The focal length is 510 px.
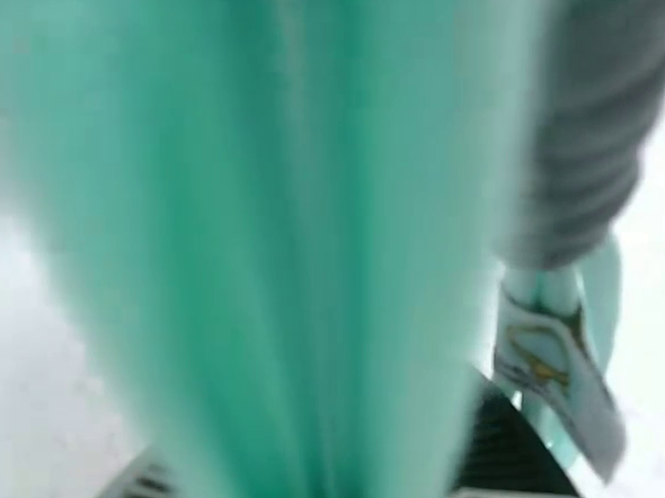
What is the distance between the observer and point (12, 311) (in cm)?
28.5

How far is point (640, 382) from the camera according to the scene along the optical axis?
0.697ft

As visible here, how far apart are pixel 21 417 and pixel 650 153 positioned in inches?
13.96

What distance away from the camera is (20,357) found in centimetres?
26.7

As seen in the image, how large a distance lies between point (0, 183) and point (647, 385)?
39.7 cm

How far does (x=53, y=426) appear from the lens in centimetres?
24.2

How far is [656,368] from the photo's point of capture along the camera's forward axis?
0.704ft

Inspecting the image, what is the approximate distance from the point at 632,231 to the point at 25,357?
0.317m

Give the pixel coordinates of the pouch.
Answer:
(292, 241)

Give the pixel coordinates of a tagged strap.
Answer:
(551, 371)

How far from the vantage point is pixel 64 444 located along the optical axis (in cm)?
23.5

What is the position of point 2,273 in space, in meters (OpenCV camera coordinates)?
(-0.194, 0.014, 0.302)

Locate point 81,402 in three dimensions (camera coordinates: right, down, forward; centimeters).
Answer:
(-12.1, 7.4, 24.7)

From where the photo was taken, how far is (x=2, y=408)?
0.824ft

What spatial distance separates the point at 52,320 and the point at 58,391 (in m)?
0.044

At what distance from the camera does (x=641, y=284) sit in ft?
0.781
